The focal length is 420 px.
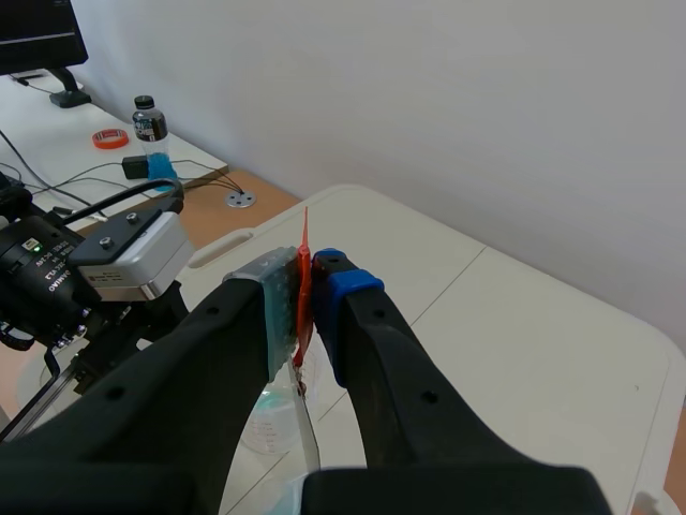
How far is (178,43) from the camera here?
1.079 meters

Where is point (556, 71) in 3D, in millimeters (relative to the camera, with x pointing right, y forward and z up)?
(283, 564, 250)

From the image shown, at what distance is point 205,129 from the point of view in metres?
1.198

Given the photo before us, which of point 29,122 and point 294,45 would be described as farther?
point 29,122

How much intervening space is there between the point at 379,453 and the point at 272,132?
101.1 cm

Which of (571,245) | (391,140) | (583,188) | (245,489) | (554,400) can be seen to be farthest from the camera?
(391,140)

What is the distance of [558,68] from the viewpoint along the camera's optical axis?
56.1cm

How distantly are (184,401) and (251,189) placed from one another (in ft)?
3.539

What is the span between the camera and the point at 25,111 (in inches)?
52.90

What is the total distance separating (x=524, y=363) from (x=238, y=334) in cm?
45.6

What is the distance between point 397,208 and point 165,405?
0.637m

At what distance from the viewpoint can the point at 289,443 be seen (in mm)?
380

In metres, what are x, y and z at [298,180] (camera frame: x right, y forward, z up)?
(-0.125, 1.038, 0.184)

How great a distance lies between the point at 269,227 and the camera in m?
0.623

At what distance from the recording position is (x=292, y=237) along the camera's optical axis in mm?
610

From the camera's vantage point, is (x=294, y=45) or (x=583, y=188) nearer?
(x=583, y=188)

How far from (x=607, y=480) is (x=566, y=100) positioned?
46.8 cm

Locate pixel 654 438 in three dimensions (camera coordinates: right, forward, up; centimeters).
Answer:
(30.7, 41.6, -18.4)

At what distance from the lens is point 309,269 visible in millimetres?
125

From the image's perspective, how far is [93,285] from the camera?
0.212 m

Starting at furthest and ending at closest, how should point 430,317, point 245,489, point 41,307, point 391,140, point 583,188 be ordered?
point 391,140 > point 583,188 > point 430,317 > point 245,489 > point 41,307

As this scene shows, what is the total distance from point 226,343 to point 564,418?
444 millimetres

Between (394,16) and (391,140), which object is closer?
(394,16)
